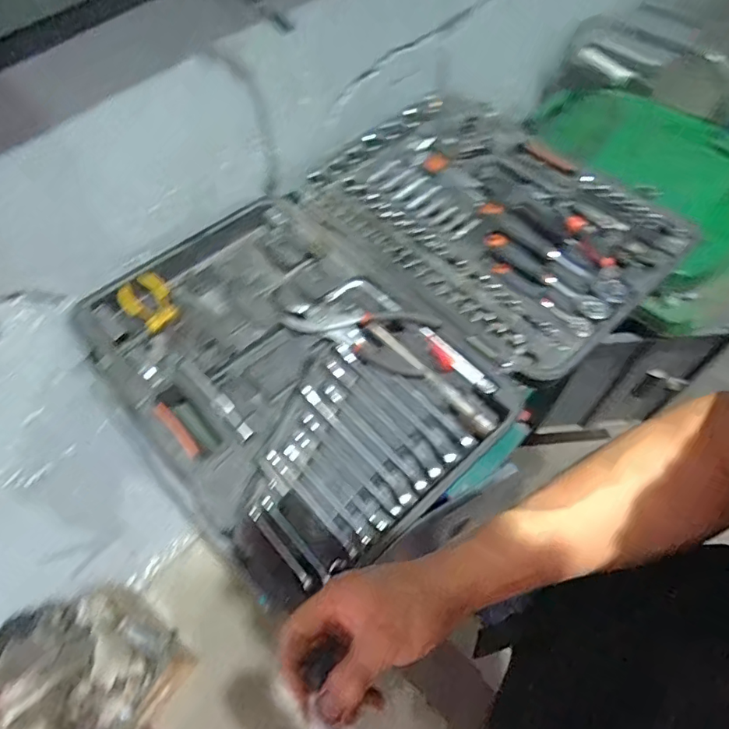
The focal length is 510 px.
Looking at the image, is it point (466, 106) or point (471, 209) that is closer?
point (471, 209)

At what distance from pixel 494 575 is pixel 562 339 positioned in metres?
0.370

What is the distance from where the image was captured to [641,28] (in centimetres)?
125.5

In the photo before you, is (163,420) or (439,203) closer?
(163,420)

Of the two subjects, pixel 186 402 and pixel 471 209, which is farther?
pixel 471 209

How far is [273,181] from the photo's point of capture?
0.851 metres

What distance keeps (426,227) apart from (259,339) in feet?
0.943

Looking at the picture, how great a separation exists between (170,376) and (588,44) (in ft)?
4.714

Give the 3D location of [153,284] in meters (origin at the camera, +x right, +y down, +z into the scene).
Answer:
(-0.291, -0.110, 0.703)

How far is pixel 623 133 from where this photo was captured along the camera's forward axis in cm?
108.6

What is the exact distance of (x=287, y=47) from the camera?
72.5cm

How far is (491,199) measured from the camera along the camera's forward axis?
0.765 metres

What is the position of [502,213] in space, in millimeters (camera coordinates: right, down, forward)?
(203, -221, 746)

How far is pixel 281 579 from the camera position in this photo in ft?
1.647

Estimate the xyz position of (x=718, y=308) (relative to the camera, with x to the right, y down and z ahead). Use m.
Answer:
(0.629, -0.100, 0.903)

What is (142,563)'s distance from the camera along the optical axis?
1352mm

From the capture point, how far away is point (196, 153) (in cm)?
72.1

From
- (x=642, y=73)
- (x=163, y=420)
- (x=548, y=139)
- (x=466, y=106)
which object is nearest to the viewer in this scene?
(x=163, y=420)

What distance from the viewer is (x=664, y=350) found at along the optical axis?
1.088 m

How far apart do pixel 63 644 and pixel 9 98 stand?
1.010 metres

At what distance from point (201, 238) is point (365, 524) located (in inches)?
18.39

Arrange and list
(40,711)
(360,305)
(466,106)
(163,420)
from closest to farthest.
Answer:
1. (163,420)
2. (360,305)
3. (466,106)
4. (40,711)

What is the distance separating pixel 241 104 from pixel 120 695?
3.819 ft
